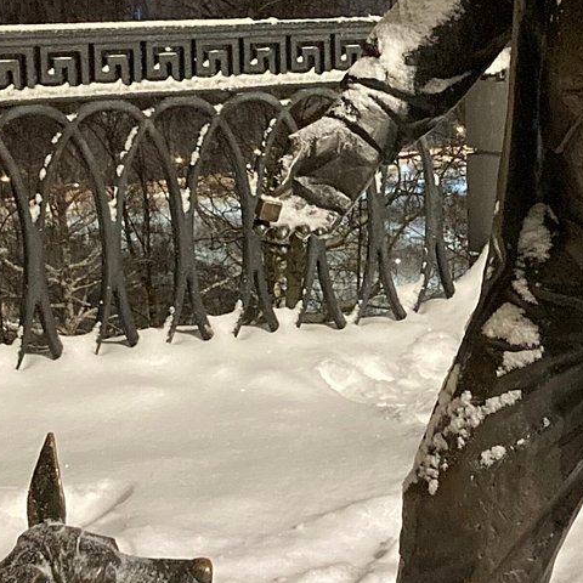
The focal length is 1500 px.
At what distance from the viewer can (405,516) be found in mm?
2533

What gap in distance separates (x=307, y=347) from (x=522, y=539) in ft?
11.6

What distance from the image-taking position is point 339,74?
6.27 metres

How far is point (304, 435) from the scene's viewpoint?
5096mm

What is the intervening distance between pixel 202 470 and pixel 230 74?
6.66 ft

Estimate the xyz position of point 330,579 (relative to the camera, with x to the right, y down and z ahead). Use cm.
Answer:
(11, 76, 400)

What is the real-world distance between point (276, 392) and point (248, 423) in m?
0.33

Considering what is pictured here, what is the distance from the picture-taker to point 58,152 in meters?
5.83

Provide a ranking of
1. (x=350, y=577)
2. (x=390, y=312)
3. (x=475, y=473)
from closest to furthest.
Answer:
(x=475, y=473) → (x=350, y=577) → (x=390, y=312)

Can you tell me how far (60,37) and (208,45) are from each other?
1.98 feet

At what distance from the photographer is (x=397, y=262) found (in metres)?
18.5

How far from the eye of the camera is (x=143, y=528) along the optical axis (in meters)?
4.27

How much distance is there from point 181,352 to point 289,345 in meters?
0.42

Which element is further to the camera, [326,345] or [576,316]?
[326,345]

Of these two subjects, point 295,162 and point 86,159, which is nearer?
point 295,162

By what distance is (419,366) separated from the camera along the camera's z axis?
5.82 meters

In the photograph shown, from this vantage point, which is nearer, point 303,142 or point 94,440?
point 303,142

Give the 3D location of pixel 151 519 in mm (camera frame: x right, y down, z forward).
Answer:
(-395, 649, 4406)

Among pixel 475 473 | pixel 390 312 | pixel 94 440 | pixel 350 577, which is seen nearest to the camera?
pixel 475 473

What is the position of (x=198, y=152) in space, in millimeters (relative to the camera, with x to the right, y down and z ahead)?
(-372, -564, 6149)

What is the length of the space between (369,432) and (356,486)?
49cm

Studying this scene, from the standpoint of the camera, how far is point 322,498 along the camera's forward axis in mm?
4545

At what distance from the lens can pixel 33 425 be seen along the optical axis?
528 centimetres
